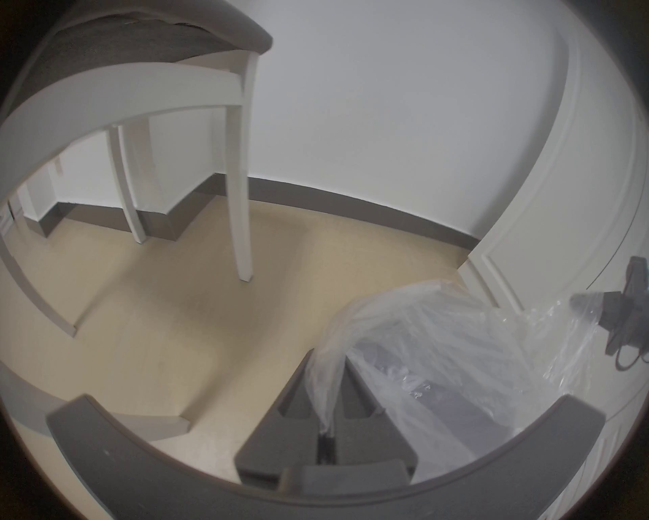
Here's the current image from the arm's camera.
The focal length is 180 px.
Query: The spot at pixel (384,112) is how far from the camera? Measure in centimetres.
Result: 43.2 centimeters.
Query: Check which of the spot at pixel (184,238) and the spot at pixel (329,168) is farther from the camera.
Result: The spot at pixel (329,168).
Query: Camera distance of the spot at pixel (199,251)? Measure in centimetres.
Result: 41.3 centimeters.
